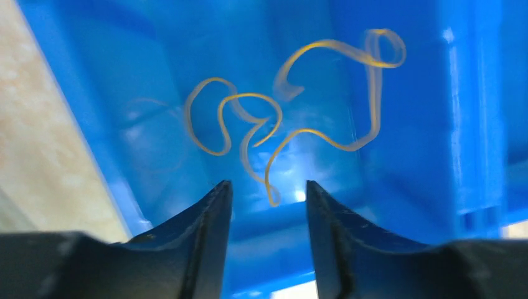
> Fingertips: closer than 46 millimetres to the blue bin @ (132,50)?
no
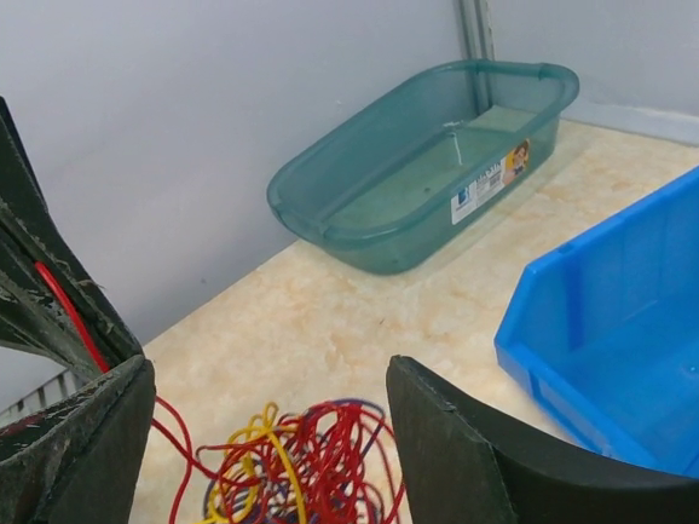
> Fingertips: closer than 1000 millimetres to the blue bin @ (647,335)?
yes
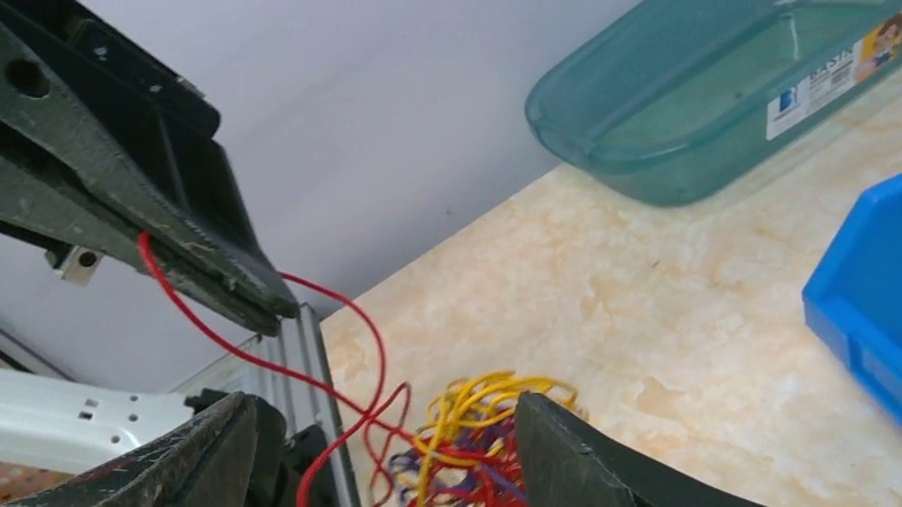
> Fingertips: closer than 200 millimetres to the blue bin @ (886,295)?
no
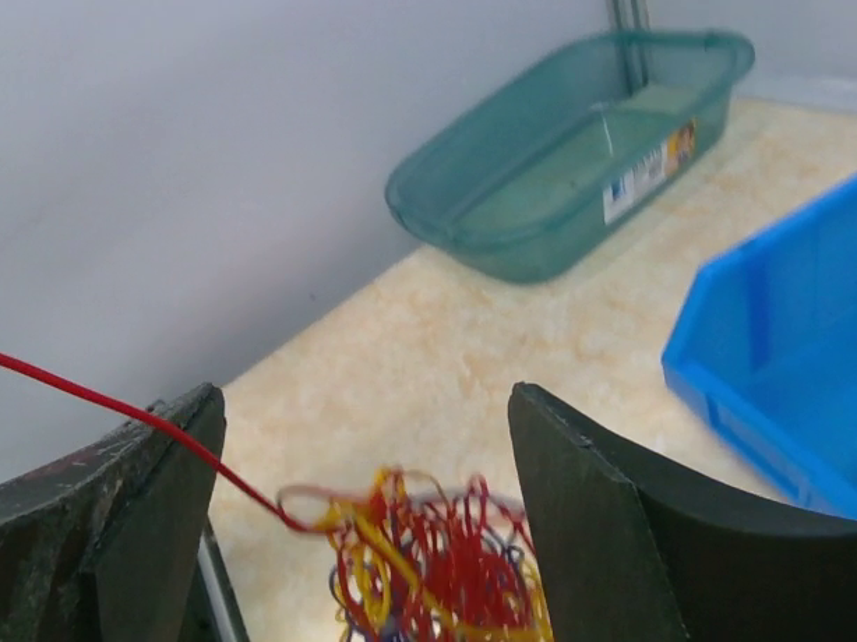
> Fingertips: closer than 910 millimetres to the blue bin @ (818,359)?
yes
